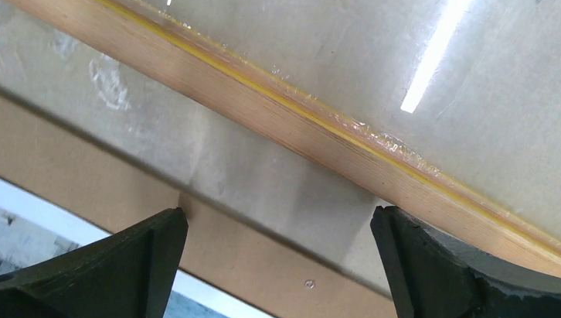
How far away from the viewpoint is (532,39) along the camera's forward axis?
128 millimetres

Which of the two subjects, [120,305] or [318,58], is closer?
[120,305]

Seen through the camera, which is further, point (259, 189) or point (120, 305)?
point (259, 189)

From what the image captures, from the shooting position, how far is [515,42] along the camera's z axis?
0.13m

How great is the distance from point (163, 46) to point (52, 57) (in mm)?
50

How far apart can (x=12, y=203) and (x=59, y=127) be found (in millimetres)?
44

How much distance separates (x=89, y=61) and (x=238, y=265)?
11.0 centimetres

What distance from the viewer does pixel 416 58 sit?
0.13m

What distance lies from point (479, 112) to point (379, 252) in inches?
2.99

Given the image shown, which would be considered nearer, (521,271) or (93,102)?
(521,271)

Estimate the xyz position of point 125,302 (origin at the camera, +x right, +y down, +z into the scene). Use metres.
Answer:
(-0.046, 0.042, 0.101)

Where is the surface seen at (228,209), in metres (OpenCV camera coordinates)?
(-0.024, 0.023, 0.155)

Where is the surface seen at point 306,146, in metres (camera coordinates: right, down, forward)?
(0.010, -0.005, 0.129)

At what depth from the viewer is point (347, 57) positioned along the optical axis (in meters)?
0.13

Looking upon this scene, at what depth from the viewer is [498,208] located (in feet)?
0.51

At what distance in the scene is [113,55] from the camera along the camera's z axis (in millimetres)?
119

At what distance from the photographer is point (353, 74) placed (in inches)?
5.27

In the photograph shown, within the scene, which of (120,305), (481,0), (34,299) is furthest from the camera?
(481,0)

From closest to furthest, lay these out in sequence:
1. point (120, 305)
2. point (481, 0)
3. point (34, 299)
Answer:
point (34, 299)
point (120, 305)
point (481, 0)

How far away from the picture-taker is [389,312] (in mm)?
175

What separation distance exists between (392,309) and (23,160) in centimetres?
18.9

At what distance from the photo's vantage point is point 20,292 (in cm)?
6.4

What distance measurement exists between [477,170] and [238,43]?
0.12 m
